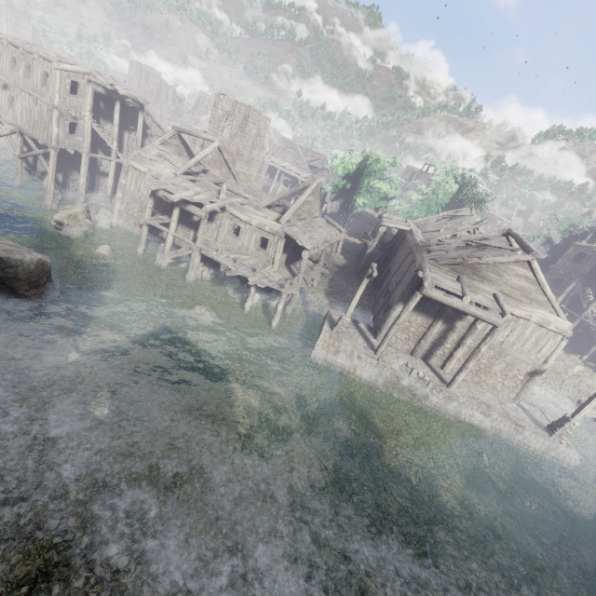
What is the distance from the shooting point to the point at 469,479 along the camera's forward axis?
13695 millimetres

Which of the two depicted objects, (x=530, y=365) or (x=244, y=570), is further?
(x=530, y=365)

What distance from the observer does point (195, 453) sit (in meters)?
10.3

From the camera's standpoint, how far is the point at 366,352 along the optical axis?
58.0ft

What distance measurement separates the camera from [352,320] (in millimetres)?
20688

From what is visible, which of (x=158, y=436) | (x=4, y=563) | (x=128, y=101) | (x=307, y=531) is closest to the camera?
(x=4, y=563)

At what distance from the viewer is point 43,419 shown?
940 cm

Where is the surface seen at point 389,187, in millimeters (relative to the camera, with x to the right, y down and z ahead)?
(11235, -13516, 36500)

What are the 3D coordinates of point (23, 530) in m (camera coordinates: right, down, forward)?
(-6.31, 5.34, 6.85)

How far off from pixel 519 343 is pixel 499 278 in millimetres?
4323

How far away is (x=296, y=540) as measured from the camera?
895 cm

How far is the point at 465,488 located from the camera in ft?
43.0

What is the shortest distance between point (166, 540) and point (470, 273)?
18.3 meters

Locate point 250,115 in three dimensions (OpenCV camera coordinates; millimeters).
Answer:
(-5336, -20360, 33156)

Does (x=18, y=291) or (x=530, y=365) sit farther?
(x=530, y=365)

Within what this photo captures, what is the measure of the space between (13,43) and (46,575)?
33986mm

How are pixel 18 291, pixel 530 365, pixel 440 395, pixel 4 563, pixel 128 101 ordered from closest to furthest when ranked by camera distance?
pixel 4 563 < pixel 18 291 < pixel 440 395 < pixel 530 365 < pixel 128 101

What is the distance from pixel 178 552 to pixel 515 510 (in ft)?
45.6

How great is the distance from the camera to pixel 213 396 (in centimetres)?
1290

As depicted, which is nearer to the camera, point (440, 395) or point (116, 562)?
point (116, 562)

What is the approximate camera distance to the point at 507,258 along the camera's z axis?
53.4 feet

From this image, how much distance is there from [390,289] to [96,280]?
748 inches

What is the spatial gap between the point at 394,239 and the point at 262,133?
23.0 m
